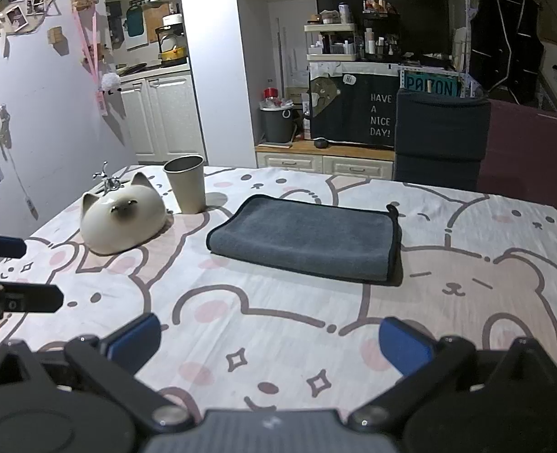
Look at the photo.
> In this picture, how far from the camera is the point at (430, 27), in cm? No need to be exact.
Looks like 191 cm.
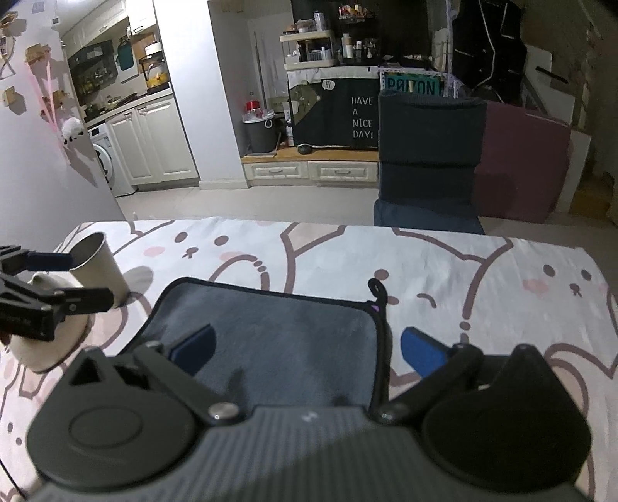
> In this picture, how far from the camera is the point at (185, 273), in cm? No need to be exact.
Looks like 41 cm.
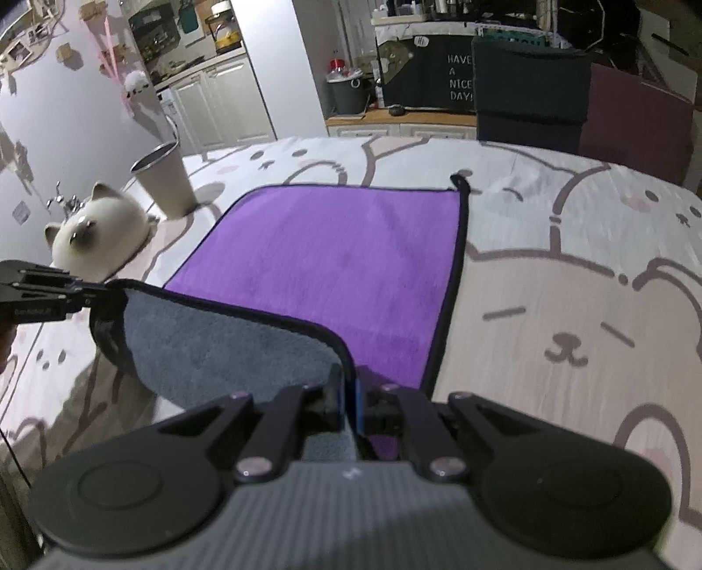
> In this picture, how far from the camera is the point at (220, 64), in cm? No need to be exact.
Looks like 176 cm.
